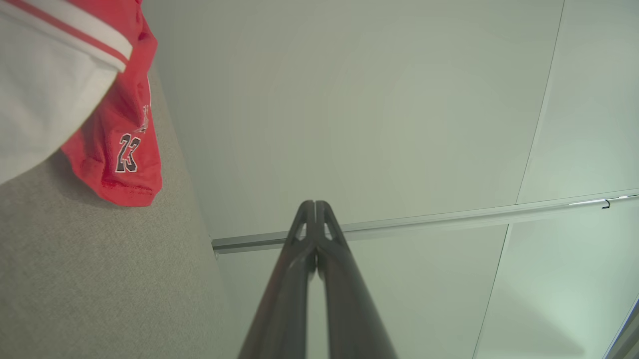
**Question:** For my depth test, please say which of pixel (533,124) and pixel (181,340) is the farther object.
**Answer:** Pixel (533,124)

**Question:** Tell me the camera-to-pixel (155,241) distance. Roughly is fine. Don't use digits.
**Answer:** Twenty-six centimetres

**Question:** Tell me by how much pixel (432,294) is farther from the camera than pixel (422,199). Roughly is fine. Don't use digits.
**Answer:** Seventeen centimetres

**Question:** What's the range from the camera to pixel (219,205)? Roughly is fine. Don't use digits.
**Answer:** Seventy-one centimetres

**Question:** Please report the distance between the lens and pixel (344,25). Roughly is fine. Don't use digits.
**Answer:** Fifty-seven centimetres

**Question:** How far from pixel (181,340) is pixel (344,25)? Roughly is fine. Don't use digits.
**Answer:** Sixty-eight centimetres

